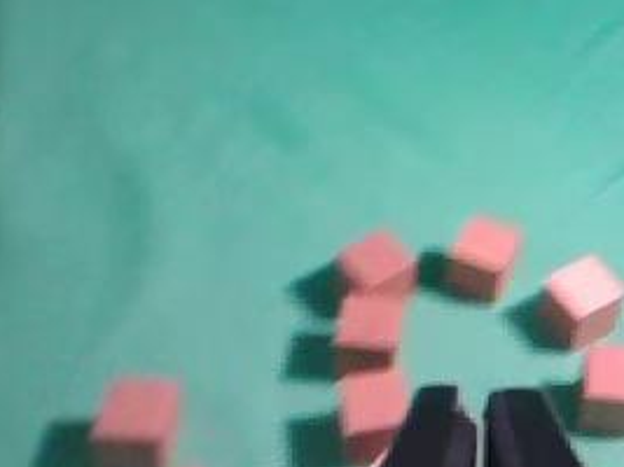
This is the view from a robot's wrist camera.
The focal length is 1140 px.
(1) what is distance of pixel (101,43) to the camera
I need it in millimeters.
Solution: around 793 millimeters
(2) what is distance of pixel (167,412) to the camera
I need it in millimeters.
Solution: around 540 millimeters
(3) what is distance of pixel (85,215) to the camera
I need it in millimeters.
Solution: around 672 millimeters
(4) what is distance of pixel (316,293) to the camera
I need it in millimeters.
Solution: around 625 millimeters
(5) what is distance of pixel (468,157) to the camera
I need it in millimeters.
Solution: around 702 millimeters
